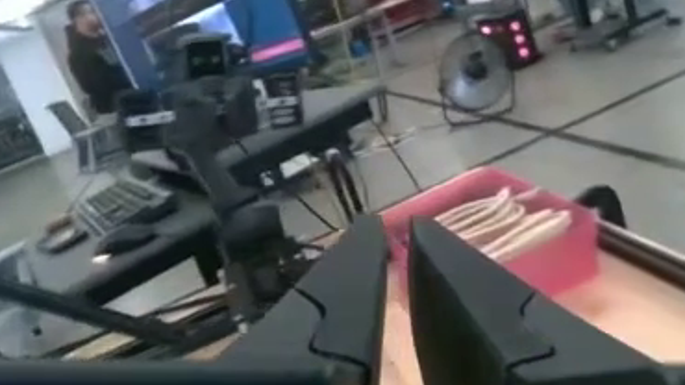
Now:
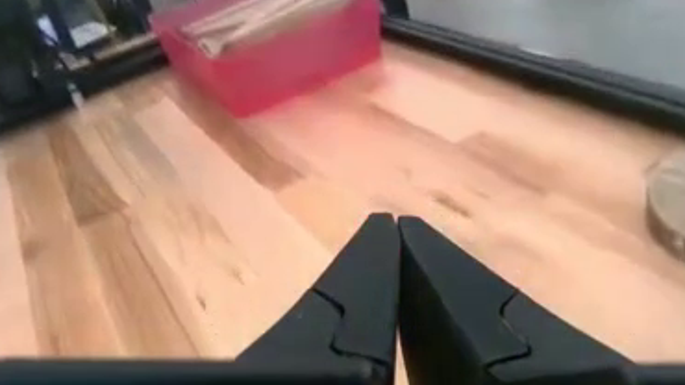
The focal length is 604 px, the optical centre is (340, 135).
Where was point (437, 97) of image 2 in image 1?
[667, 334]
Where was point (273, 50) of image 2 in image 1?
hidden
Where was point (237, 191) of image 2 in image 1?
out of view
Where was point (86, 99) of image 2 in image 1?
hidden
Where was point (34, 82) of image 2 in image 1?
[282, 277]
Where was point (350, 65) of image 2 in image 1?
[570, 283]
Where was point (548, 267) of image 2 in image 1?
out of view
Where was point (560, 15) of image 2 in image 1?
out of view
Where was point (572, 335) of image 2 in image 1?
on the gripper
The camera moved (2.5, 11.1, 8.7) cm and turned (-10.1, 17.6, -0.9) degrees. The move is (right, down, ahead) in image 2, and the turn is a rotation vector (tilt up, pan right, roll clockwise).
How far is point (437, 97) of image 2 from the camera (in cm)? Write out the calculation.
Match in image 1: (667, 334)
Lens distortion: small
Without the rotation = (667, 334) rotated by (10.1, -17.6, 0.9) degrees = (446, 210)
Disparity in y = 210 − 97 = 113 px
Pixels from centre = 210 − 135 = 75 px
Depth = (focal length × move down − pixels from centre × move ahead) / disparity = (604 × 11.1 − 75 × 8.7) / 113 = (6704.4 − 652.5) / 113 = 6051.9 / 113 = 53.6 cm
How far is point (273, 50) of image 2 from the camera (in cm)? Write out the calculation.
Match in image 1: hidden, so can't triangulate
Depth by eye ≈ 55.9 cm
